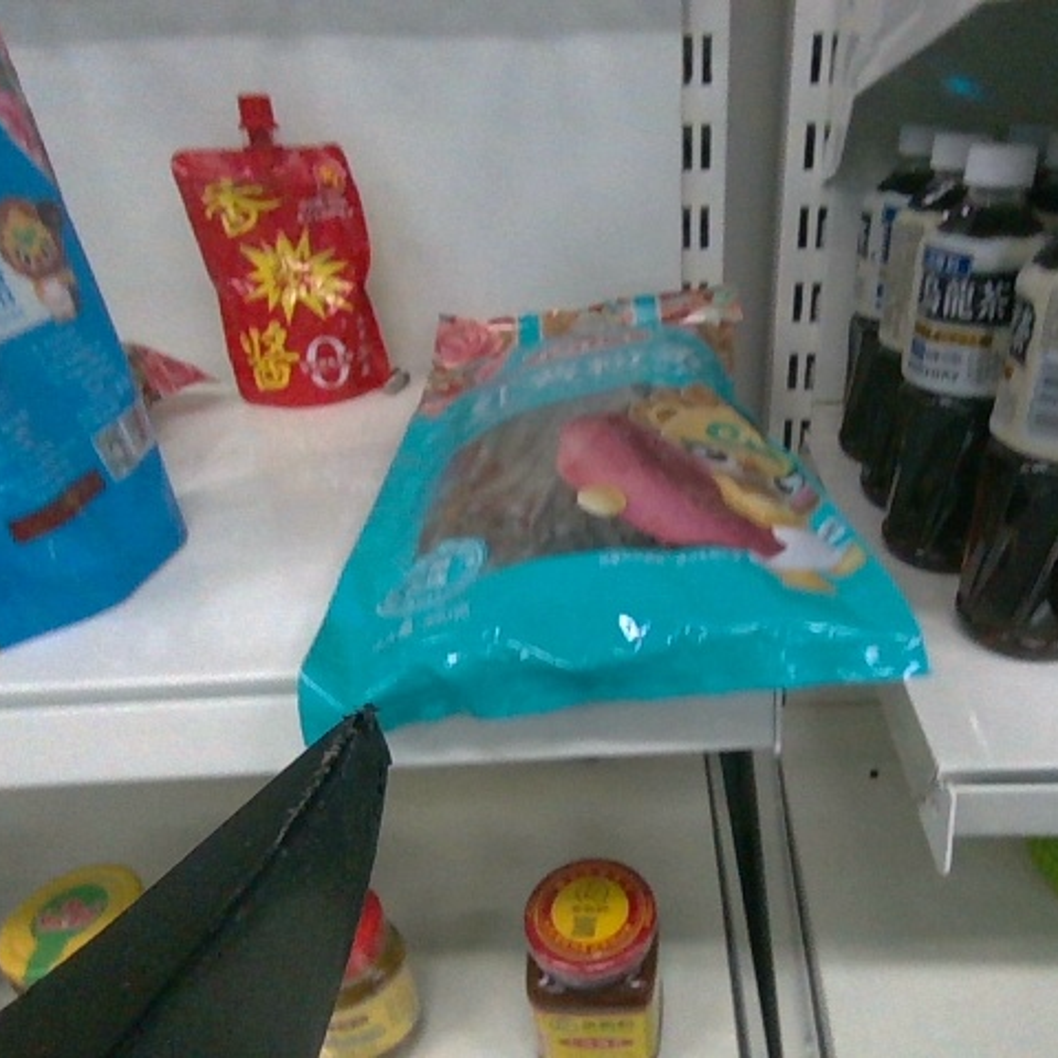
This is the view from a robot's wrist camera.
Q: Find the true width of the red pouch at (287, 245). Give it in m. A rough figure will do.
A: About 0.09 m
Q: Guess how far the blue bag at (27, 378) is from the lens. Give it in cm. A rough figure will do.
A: About 33 cm
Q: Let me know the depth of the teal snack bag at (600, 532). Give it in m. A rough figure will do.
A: About 0.32 m
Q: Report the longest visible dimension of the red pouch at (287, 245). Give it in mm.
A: About 175 mm
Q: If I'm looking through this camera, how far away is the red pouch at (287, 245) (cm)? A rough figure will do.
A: About 52 cm
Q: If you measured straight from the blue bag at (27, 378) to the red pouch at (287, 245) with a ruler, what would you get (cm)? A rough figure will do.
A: About 22 cm
